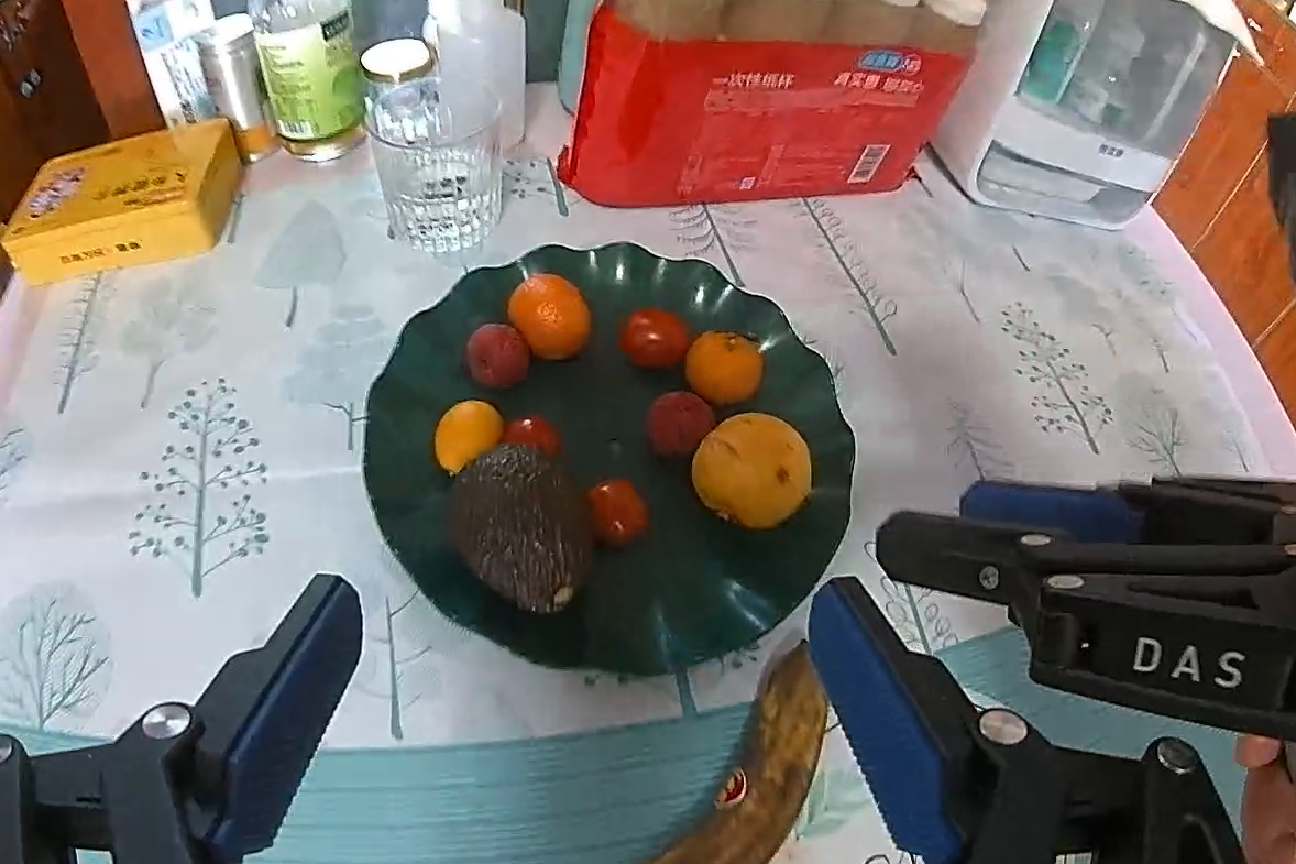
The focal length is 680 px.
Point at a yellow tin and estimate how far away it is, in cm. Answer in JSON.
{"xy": [150, 196], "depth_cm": 37.6}
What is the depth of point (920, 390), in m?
0.38
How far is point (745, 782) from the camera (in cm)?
23.4
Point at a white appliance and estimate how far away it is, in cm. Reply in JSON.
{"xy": [1104, 56], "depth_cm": 36.2}
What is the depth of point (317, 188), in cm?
45.3
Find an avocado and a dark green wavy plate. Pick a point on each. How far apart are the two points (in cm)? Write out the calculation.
Avocado: at (516, 514), depth ≈ 26.0 cm
Dark green wavy plate: at (700, 588), depth ≈ 29.9 cm
Gap across the image ≈ 9.0 cm
Depth gap = 29.9 - 26.0 = 3.9 cm
Distance = √(gap across the image² + depth gap²) = √(9.0² + 3.9²) = 9.8 cm
